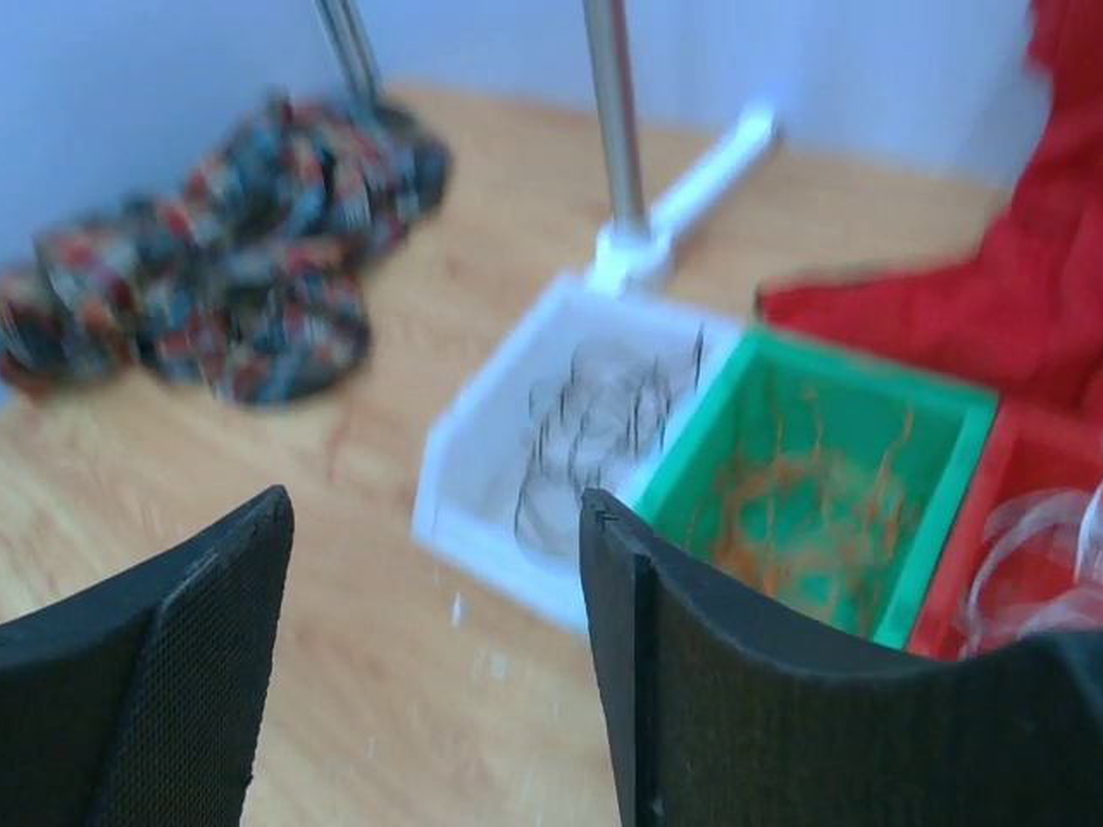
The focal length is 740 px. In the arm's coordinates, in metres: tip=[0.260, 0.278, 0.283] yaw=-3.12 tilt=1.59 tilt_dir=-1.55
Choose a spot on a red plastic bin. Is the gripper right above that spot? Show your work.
Red plastic bin: at (1050, 448)
Going straight down, the gripper lands at: (583, 822)
Offset right in the picture ≈ 0.230 m
Offset up in the picture ≈ 0.121 m
Picture right, in the arm's axes = (cos(yaw), sin(yaw)) = (cos(-3.12), sin(-3.12)) = (-1.000, -0.022)
Picture up, in the arm's axes = (-sin(yaw), cos(yaw)) = (0.022, -1.000)
Move = offset right · picture right + offset up · picture up = 0.230 · (-1.000, -0.022) + 0.121 · (0.022, -1.000) = (-0.227, -0.126) m
Goal = tip + move = (0.260, 0.278) + (-0.227, -0.126) = (0.033, 0.152) m
Length of the move = √((-0.227)² + (-0.126)²) = 0.260 m
Lined up (within 0.02 m)? 0.260 ≥ 0.02, so no
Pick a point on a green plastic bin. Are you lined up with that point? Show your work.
Green plastic bin: at (805, 490)
Going straight down, the gripper lands at: (583, 822)
Offset right in the picture ≈ 0.137 m
Offset up in the picture ≈ 0.147 m
Picture right, in the arm's axes = (cos(yaw), sin(yaw)) = (cos(-3.12), sin(-3.12)) = (-1.000, -0.022)
Picture up, in the arm's axes = (-sin(yaw), cos(yaw)) = (0.022, -1.000)
Move = offset right · picture right + offset up · picture up = 0.137 · (-1.000, -0.022) + 0.147 · (0.022, -1.000) = (-0.134, -0.150) m
Goal = tip + move = (0.260, 0.278) + (-0.134, -0.150) = (0.126, 0.128) m
Length of the move = √((-0.134)² + (-0.150)²) = 0.201 m
Lined up (within 0.02 m)? 0.201 ≥ 0.02, so no
